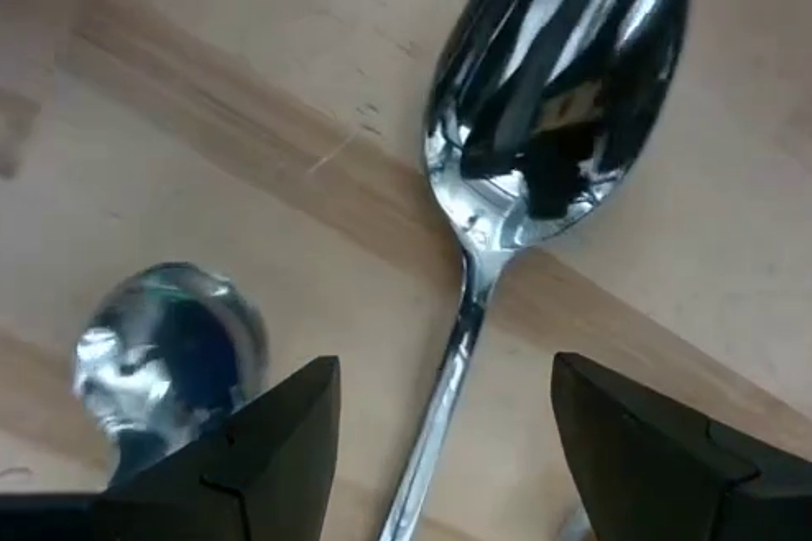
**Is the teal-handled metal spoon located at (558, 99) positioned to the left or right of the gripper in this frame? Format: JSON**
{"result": "right"}

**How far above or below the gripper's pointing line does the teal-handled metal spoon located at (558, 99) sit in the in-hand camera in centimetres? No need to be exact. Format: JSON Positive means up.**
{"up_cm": 5}

